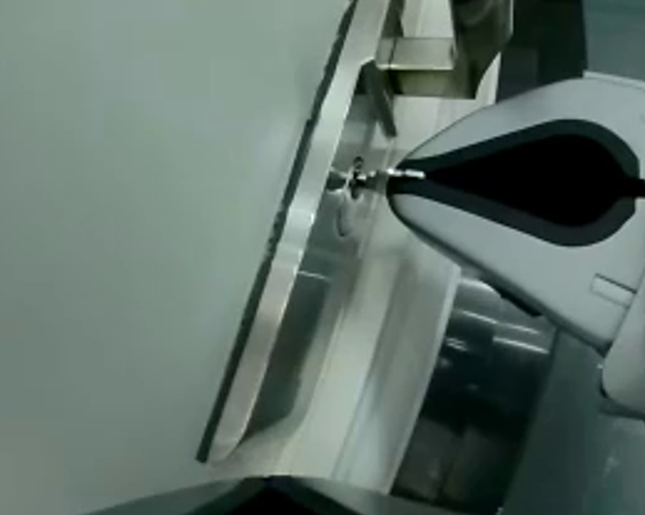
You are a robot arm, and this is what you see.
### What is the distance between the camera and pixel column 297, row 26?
13.5 centimetres.

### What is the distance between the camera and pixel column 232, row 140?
11.6 centimetres.

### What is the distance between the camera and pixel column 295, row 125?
14.7 centimetres.

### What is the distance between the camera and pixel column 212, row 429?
13.1 centimetres.

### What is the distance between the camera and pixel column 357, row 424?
20.7 centimetres.

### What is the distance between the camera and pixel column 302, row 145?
15.4 centimetres.

